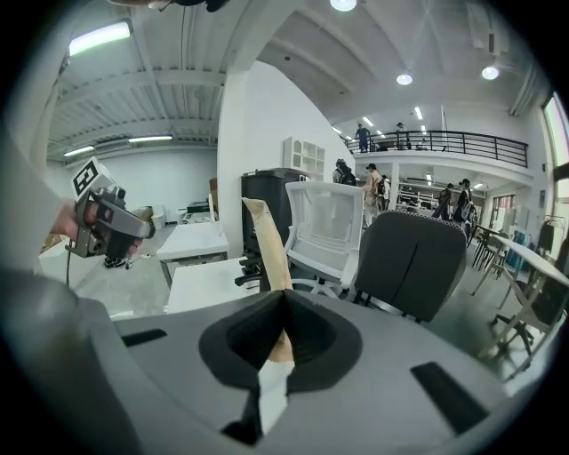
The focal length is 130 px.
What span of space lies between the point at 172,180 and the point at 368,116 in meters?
7.754

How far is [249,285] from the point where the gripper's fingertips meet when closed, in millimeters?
444

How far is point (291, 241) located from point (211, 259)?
1.840 ft

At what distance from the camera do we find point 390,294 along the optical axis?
42.1cm

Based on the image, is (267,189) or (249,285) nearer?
(249,285)

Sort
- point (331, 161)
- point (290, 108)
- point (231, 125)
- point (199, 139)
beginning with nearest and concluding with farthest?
point (231, 125)
point (290, 108)
point (331, 161)
point (199, 139)

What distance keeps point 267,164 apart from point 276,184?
141.9 cm

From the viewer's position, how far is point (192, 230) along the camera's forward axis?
109.2cm

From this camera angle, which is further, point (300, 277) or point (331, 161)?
point (331, 161)

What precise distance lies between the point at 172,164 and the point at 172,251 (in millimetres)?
4435

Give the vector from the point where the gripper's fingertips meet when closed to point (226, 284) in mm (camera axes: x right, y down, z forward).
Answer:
(-231, 194, 405)

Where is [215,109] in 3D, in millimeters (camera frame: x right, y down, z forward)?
(-1258, -2165, 1876)

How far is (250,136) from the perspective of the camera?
2.019m

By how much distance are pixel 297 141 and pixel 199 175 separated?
3391 mm

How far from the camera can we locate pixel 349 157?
3.624 m

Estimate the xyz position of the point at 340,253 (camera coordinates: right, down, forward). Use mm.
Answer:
(309, 152, 690)

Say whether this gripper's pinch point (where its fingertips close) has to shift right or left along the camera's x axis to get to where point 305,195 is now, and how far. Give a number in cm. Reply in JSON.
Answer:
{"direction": "right", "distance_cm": 12.5}

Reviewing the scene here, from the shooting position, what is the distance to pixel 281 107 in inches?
84.39

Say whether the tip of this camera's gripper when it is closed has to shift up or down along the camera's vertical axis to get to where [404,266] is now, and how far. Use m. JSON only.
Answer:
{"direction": "down", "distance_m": 0.087}

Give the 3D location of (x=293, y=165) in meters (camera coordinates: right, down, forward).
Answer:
(0.203, -1.146, 2.426)

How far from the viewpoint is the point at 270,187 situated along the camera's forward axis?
3.863 ft

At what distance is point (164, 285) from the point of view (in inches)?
50.59

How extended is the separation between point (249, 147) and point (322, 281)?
225.3 cm

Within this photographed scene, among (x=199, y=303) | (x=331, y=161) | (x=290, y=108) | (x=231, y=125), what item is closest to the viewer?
(x=199, y=303)

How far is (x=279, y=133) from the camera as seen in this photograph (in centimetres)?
228.0

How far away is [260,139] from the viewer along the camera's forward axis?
2.130 m
